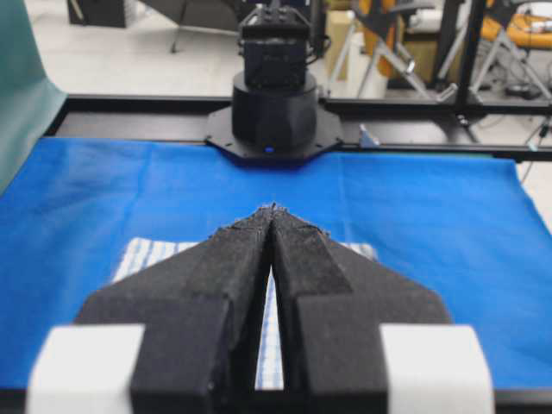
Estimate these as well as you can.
the camera and pixel (158, 99) less than 200 centimeters apart?
Answer: yes
Depth to pixel (266, 163), please.
Answer: 72.1 centimeters
What's the length of the vector from pixel (443, 290) to pixel (158, 99)?
Answer: 80.2 centimeters
Distance from camera: which is greater, pixel (443, 290) or pixel (248, 131)?
Answer: pixel (248, 131)
So how far away from us is pixel (188, 191) in this picture?
Answer: 66.8 centimeters
Camera distance of pixel (453, 272)?
Answer: 11.1 centimeters
depth from camera for pixel (247, 134)
Answer: 74.0 centimeters
